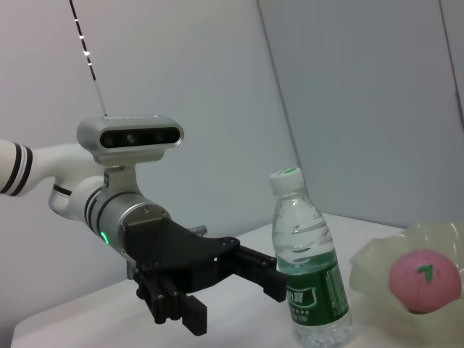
In the real world, how wide is the white cap located at <286, 181>?
(1) 3.1 cm (2) 1.5 cm (3) 6.4 cm (4) 13.3 cm
(1)
